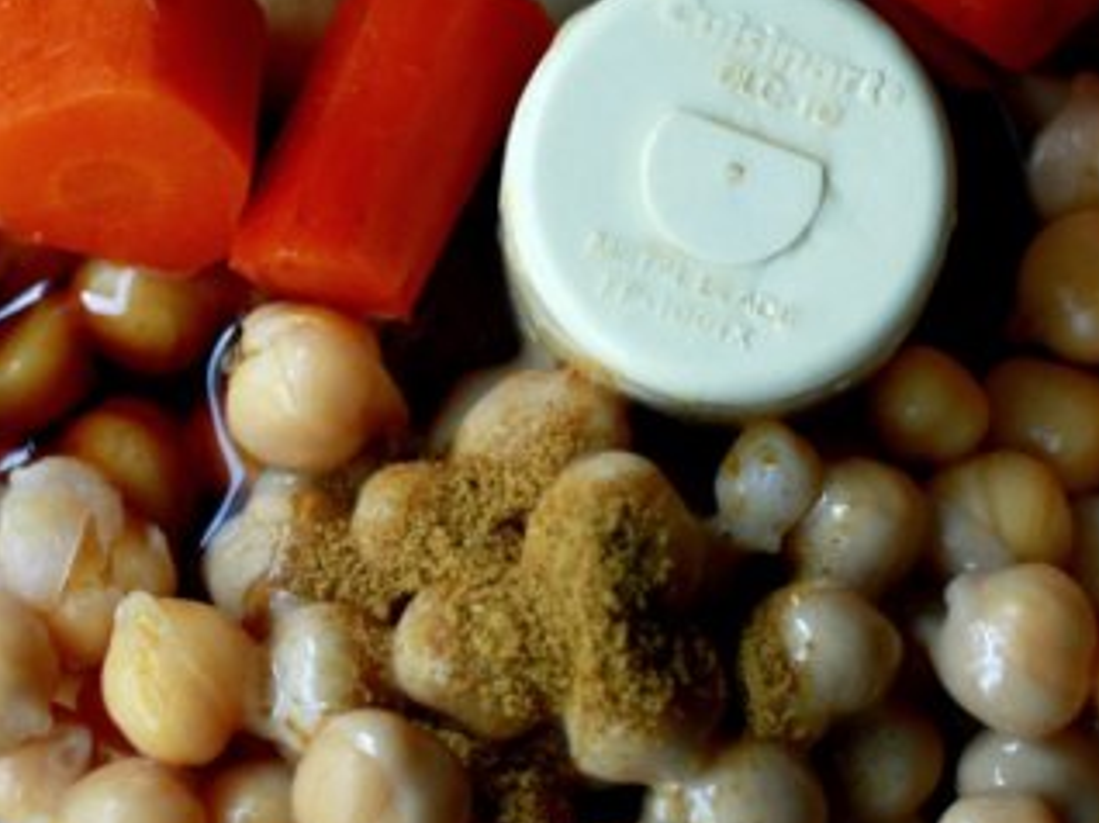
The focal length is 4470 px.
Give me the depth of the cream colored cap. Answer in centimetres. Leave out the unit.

35.4

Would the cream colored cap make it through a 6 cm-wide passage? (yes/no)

Yes

